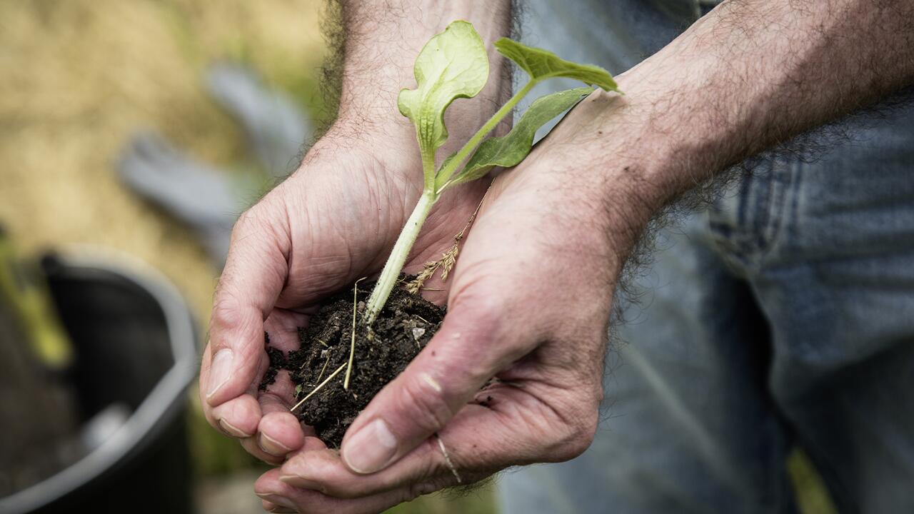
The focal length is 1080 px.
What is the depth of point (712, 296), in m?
0.458
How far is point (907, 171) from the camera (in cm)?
38.9
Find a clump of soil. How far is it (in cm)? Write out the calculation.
Position in the image: (368, 356)
Edges: (295, 412), (418, 295)
Size in pixels = sqrt((418 - 295)^2 + (412 - 295)^2) = 170 px
True size ≈ 5.9 cm
Distance = focal length * true size / size in pixels = 1080 * 5.9 / 170 = 37.5 cm
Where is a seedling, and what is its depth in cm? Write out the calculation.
Position in the image: (469, 163)
Edges: (315, 427), (516, 43)
Size in pixels = sqrt((516 - 315)^2 + (427 - 43)^2) = 433 px
True size ≈ 15.2 cm
Distance = focal length * true size / size in pixels = 1080 * 15.2 / 433 = 37.9 cm
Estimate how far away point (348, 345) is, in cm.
37.9
